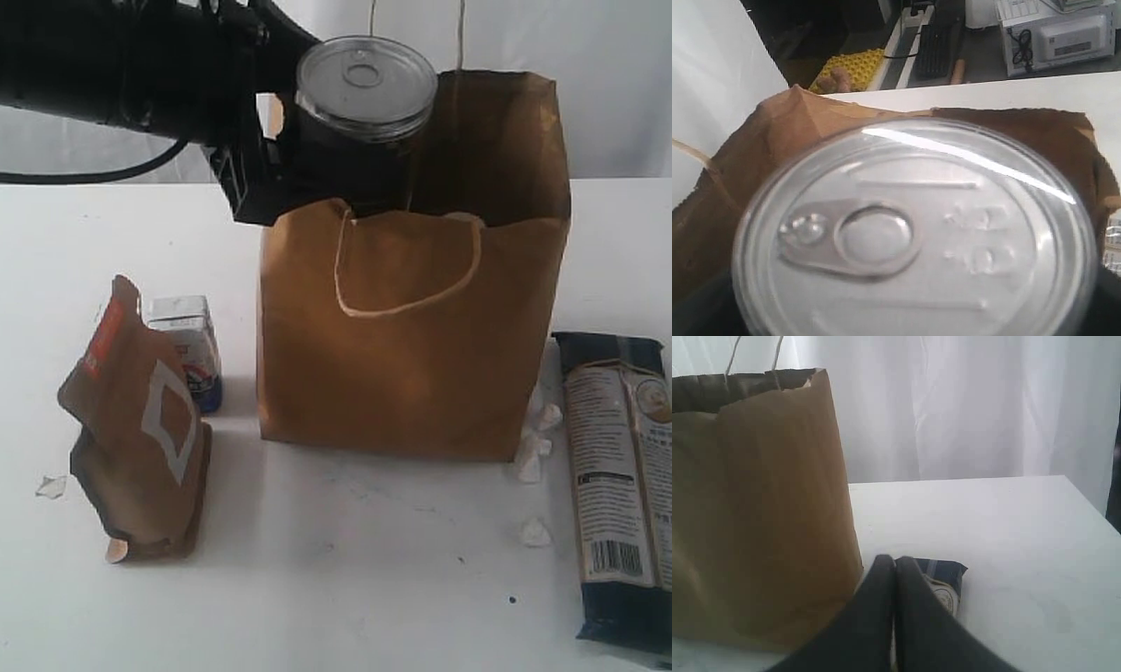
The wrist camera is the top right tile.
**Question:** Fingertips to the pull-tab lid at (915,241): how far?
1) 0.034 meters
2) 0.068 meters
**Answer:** 1

